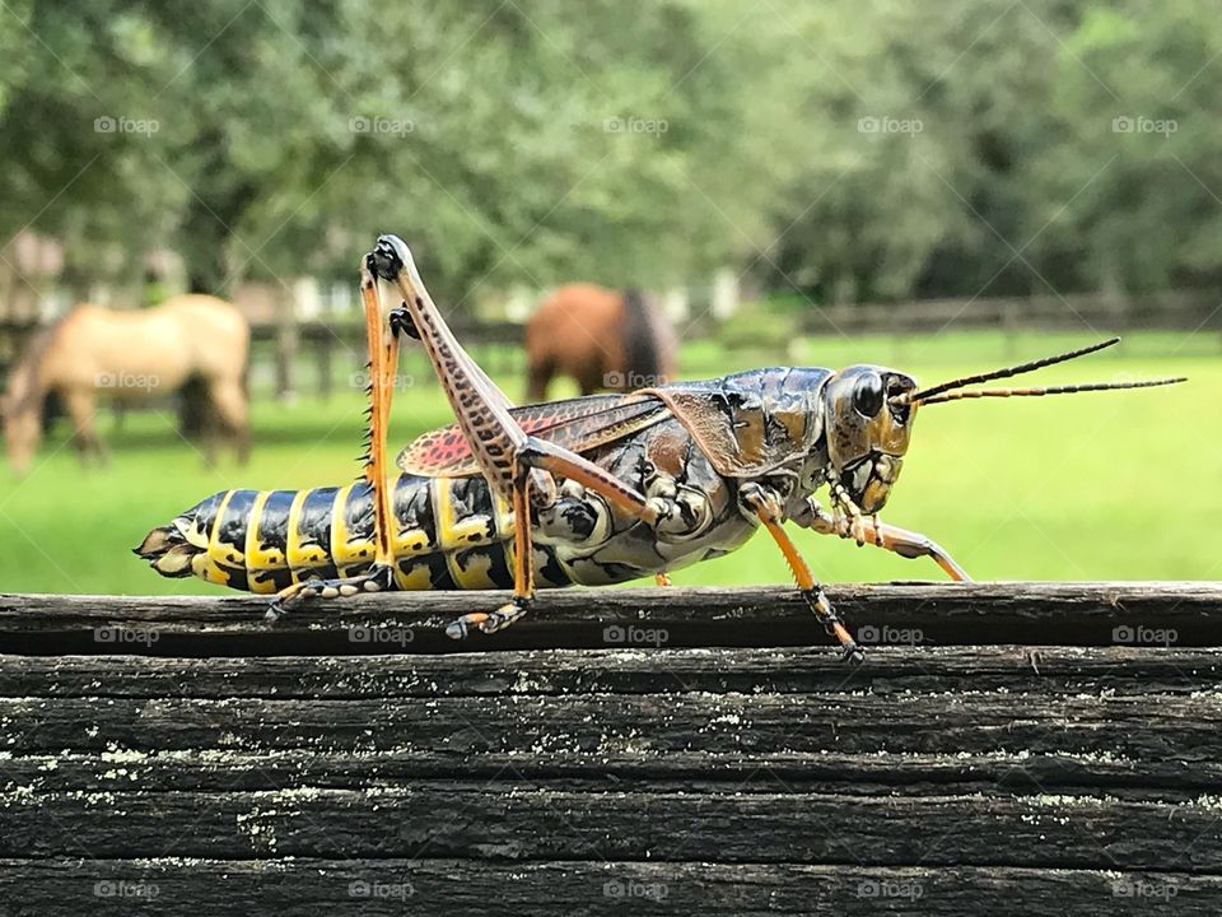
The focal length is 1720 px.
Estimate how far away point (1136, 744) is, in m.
0.108
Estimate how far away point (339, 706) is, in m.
0.112
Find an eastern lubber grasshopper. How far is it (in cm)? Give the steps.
Pixel: (579, 480)
Opposite edges: (136, 549), (1175, 381)
Span in pixels = √((1175 - 136)² + (549 - 381)²) = 1052 px
True span ≈ 8.7 cm
Depth = focal length · true span / span in pixels = 1720 · 8.7 / 1052 = 14.2 cm
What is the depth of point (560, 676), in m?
0.111
